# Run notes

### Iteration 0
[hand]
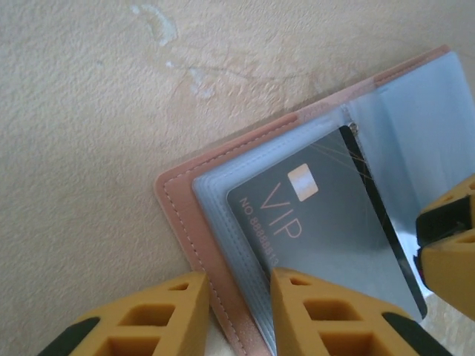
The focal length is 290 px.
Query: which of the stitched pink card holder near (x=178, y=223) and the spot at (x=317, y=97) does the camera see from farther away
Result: The spot at (x=317, y=97)

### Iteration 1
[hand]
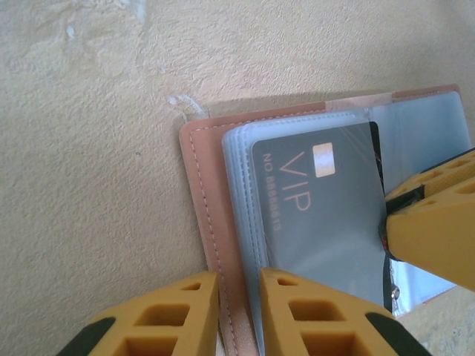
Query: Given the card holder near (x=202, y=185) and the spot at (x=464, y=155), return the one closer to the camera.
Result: The card holder near (x=202, y=185)
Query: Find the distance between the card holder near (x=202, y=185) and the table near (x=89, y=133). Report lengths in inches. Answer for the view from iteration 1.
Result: ~1.5 in
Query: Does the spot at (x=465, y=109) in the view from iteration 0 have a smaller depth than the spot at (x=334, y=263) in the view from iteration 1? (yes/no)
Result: No
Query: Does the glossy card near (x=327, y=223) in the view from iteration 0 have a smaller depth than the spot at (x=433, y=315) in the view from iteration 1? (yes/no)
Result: Yes
